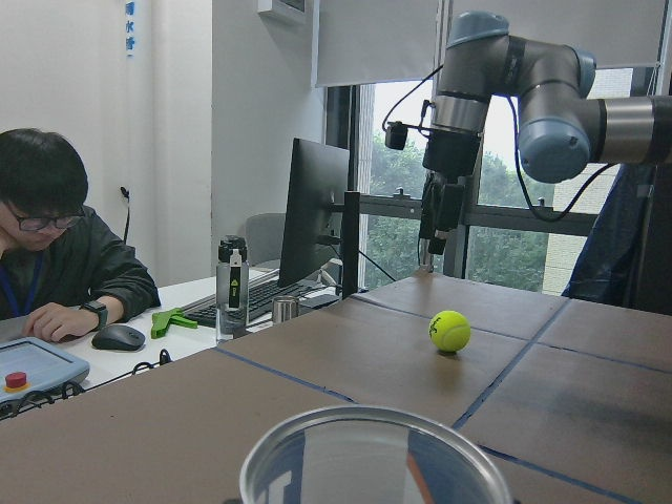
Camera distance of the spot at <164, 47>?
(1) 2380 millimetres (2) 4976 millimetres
1
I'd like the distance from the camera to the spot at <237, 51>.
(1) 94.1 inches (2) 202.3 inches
1
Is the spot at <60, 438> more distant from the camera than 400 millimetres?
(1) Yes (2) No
1
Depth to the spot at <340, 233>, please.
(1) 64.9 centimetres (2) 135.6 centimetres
2
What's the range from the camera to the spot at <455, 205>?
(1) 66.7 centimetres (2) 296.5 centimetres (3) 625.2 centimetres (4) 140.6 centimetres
1
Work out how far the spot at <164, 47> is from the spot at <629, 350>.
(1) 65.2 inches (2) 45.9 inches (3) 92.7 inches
3
